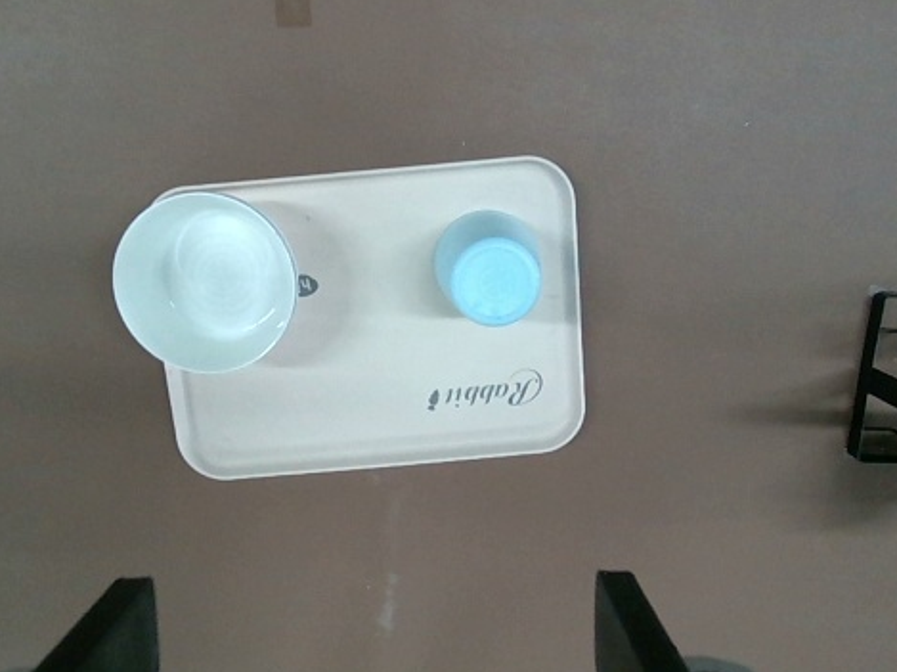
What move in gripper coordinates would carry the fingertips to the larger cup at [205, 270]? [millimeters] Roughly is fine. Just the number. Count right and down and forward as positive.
[-146, -56, +362]
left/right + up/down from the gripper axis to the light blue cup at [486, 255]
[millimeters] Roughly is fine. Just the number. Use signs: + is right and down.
[+46, -68]
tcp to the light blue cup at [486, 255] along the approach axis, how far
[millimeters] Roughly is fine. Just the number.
290
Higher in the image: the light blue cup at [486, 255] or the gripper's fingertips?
the light blue cup at [486, 255]
